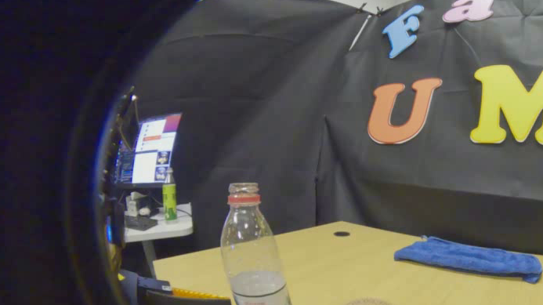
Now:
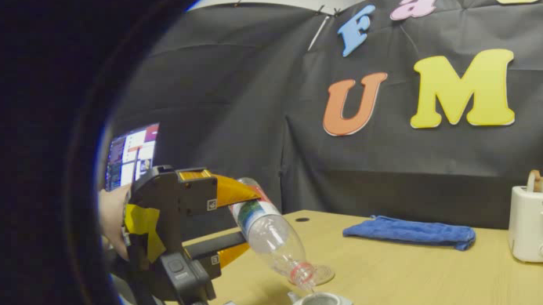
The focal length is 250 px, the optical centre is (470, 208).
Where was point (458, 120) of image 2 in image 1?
[526, 137]
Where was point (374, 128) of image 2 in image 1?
[427, 139]
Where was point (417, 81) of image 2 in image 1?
[478, 91]
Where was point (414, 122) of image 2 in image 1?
[474, 136]
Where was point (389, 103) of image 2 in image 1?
[445, 113]
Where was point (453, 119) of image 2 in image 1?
[519, 136]
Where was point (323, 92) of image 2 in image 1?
[368, 94]
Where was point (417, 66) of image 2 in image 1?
[478, 74]
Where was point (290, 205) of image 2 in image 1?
[325, 215]
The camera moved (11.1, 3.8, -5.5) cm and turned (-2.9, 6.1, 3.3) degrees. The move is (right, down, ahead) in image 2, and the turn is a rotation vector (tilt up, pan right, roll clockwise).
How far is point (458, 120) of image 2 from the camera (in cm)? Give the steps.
Match in image 1: (526, 137)
Lens distortion: too large to triangulate
Depth by eye: about 74.0 cm
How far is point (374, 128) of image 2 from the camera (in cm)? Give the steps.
Match in image 1: (427, 139)
Lens distortion: too large to triangulate
Depth by eye: about 82.8 cm
